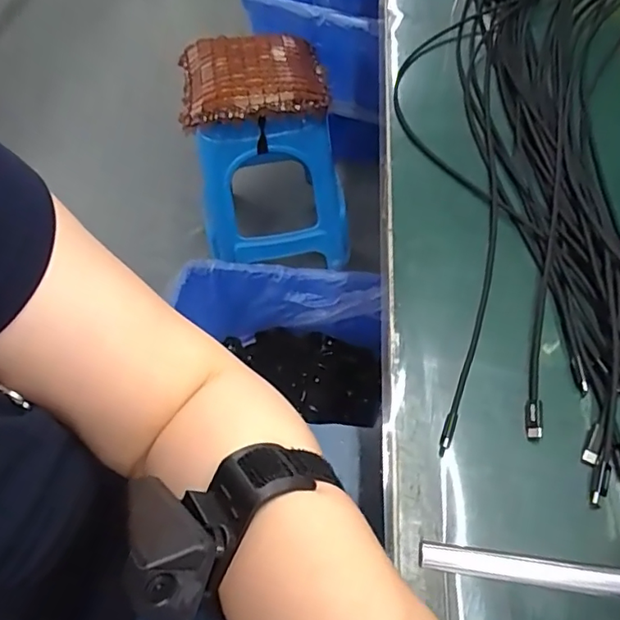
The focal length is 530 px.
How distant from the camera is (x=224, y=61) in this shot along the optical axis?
1.05 meters

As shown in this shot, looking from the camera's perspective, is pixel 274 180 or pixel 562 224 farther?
pixel 274 180

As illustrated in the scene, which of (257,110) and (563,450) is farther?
(257,110)

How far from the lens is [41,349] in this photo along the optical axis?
9.29 inches

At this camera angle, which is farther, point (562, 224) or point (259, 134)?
point (259, 134)

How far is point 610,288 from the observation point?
0.40m

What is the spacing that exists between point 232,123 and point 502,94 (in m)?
0.57

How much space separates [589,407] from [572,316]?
3.08 inches

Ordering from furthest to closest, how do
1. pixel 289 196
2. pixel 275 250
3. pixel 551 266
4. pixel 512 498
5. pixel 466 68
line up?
pixel 289 196
pixel 275 250
pixel 466 68
pixel 551 266
pixel 512 498

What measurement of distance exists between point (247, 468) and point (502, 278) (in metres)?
0.28

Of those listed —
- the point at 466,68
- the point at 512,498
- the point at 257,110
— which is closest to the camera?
the point at 512,498

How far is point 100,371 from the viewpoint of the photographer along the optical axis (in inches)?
9.97

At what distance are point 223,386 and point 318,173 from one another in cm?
97.7

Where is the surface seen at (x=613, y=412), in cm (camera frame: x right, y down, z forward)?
(20.0, 6.8, 35.1)

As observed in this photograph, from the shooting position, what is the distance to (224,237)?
1.30 metres

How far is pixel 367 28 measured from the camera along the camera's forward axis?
1.07m

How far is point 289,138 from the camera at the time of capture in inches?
41.78

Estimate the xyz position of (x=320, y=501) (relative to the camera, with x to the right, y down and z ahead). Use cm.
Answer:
(0.4, 8.1, 22.5)

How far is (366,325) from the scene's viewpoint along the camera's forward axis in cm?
114.1

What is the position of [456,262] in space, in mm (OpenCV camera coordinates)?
(118, -38, 430)

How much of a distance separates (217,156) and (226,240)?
24.0cm

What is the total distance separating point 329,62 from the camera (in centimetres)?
118.9

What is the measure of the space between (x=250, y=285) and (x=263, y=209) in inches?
19.32
